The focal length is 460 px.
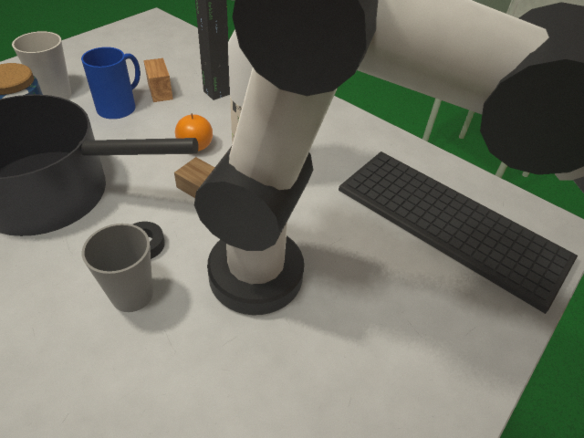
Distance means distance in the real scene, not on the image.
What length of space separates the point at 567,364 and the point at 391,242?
1287 mm

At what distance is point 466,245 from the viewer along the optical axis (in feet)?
2.305

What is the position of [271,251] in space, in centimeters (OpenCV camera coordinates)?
(-2.5, 4.0, 57.0)

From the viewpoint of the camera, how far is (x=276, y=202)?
47.8 cm

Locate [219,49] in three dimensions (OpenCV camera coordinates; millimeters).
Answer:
(-139, -324, 889)

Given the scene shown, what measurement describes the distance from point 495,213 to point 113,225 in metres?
0.583

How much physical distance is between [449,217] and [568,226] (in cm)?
20.7

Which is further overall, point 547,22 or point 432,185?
point 432,185

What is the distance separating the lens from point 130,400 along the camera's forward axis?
532mm

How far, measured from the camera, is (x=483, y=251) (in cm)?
69.6

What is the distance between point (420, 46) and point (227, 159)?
23.7cm

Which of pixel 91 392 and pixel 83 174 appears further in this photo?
pixel 83 174

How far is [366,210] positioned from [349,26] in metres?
0.473

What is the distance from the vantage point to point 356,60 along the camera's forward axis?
32.9cm

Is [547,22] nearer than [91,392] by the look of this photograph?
Yes

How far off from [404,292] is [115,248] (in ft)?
1.301

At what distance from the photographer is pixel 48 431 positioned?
504mm

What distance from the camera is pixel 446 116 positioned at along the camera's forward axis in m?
2.620

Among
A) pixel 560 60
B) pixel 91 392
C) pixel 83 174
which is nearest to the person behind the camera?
pixel 560 60

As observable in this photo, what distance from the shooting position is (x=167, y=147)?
63.6 centimetres

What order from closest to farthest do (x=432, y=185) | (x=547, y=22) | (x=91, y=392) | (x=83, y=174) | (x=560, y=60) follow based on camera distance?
(x=560, y=60) → (x=547, y=22) → (x=91, y=392) → (x=83, y=174) → (x=432, y=185)

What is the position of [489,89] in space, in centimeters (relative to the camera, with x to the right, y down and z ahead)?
(15.3, -10.0, 36.0)

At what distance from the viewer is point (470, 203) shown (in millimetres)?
765
